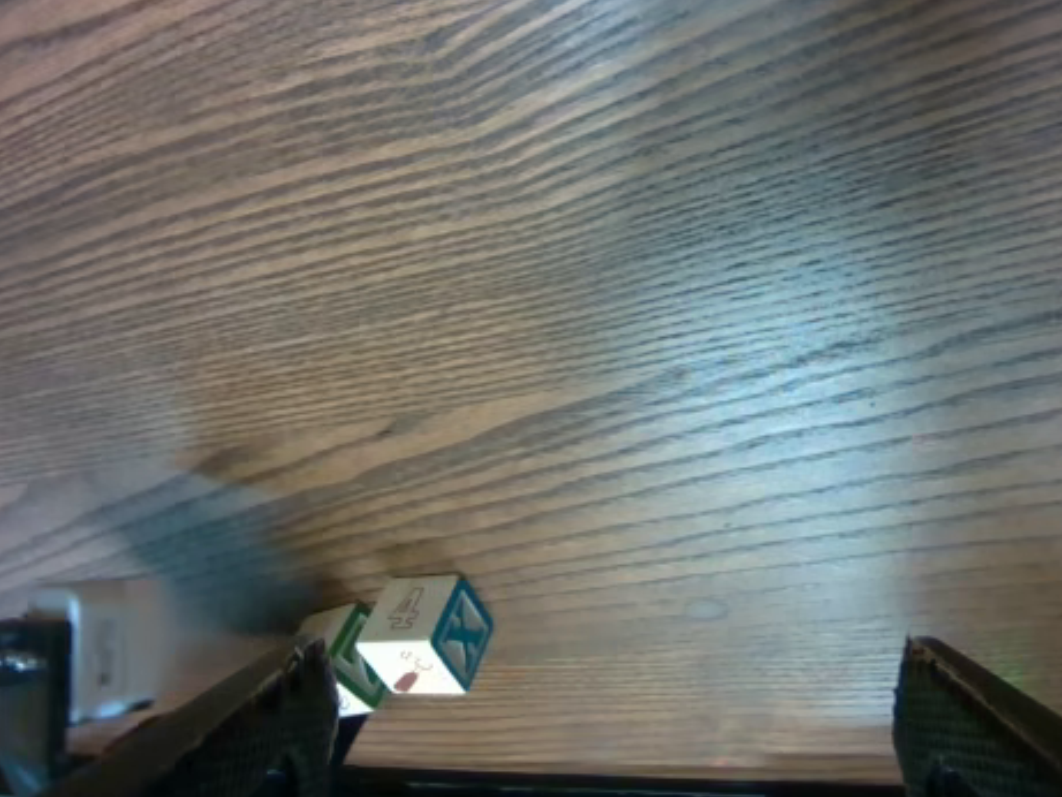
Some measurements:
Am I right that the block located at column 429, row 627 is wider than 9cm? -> no
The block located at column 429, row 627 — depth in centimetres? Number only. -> 24.5
